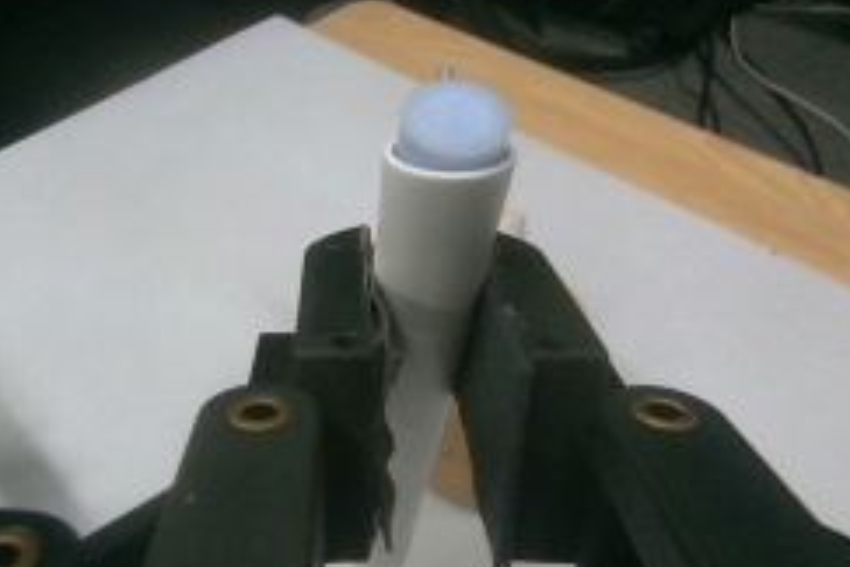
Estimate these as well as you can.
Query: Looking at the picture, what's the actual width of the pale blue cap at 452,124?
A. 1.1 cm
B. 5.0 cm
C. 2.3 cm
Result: A
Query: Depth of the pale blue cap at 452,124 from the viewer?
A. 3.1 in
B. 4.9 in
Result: A
